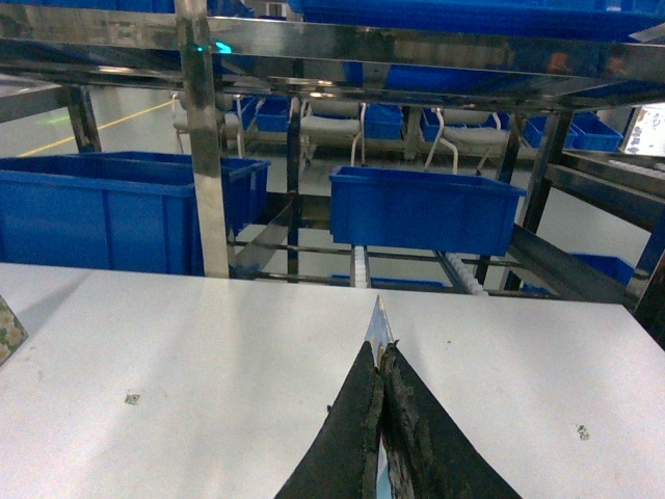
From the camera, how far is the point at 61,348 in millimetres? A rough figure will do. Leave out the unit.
484
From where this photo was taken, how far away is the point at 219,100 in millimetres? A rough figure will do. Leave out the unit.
533
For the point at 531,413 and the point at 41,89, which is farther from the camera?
point at 41,89
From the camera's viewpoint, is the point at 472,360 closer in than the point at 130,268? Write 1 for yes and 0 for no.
1
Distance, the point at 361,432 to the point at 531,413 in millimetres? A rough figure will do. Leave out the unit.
440
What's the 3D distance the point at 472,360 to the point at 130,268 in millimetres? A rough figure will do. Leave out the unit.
562
